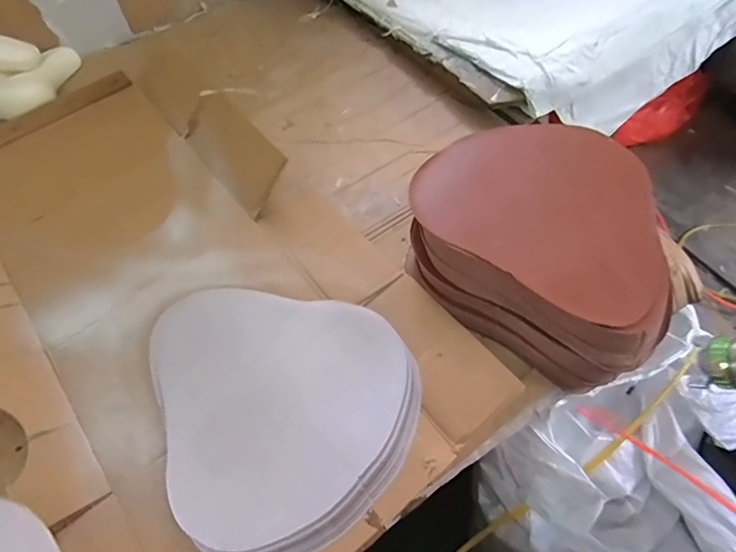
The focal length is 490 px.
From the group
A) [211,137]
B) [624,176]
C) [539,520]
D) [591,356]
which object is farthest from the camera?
[211,137]

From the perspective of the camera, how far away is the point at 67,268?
77.0cm

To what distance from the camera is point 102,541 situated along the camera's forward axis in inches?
22.24

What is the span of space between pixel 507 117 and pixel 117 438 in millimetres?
832

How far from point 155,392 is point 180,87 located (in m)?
0.630

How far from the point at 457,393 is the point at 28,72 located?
102.0 centimetres

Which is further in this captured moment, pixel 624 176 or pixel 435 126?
pixel 435 126

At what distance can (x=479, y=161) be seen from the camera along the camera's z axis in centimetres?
69.6

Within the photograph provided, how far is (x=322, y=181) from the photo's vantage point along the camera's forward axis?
84.5 cm

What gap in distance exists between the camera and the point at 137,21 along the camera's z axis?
111.0cm

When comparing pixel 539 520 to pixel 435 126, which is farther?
pixel 435 126

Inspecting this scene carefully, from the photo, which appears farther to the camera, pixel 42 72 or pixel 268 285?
pixel 42 72

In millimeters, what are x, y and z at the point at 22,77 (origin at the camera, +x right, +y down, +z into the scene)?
(-680, -391, 957)

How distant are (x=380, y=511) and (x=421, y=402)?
0.140 metres

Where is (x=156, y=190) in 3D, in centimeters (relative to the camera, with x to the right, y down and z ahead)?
(-36.5, -14.8, 83.9)

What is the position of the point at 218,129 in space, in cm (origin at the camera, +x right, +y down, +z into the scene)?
(-26.4, -25.9, 85.9)

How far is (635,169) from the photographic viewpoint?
68.9 centimetres

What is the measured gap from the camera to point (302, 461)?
0.591m

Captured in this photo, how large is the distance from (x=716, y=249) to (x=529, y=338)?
45.62 inches

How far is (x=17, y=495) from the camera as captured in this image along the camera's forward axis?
1.939 ft

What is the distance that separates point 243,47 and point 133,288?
620 mm

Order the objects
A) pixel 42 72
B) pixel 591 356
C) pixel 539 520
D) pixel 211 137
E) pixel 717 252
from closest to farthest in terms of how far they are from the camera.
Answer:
1. pixel 591 356
2. pixel 539 520
3. pixel 211 137
4. pixel 42 72
5. pixel 717 252

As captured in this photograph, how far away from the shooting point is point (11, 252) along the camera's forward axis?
0.774 meters
